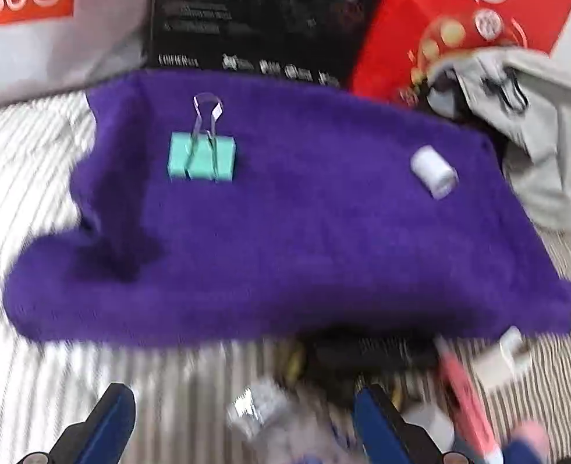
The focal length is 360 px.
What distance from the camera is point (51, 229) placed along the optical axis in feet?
0.599

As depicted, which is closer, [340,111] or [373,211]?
[373,211]

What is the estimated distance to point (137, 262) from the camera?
17.2cm

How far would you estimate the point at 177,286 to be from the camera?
171mm

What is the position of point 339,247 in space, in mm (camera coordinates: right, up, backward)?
(33, -9, -216)

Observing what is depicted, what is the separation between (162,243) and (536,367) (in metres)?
0.273

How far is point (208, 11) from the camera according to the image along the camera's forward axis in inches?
11.23

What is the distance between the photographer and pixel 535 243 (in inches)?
9.70

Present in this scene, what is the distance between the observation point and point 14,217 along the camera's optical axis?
0.181 metres

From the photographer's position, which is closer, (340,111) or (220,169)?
(220,169)

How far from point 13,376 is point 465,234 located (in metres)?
0.317

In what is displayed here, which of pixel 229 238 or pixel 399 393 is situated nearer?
pixel 399 393

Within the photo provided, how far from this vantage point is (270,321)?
14.9cm

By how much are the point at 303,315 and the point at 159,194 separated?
0.120 meters

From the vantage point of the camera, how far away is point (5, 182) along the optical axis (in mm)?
197

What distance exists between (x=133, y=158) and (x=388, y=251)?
0.172 m

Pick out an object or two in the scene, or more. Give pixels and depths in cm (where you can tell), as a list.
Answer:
- pink tube (467, 409): 16.0 cm
- white charger (504, 356): 17.0 cm
- purple towel (309, 246): 21.1 cm
- white tape roll (432, 170): 27.2 cm
- clear plastic bottle (304, 459)
- mint binder clip (201, 157): 22.2 cm

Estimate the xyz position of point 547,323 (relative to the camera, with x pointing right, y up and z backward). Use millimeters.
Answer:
(195, -55, -204)
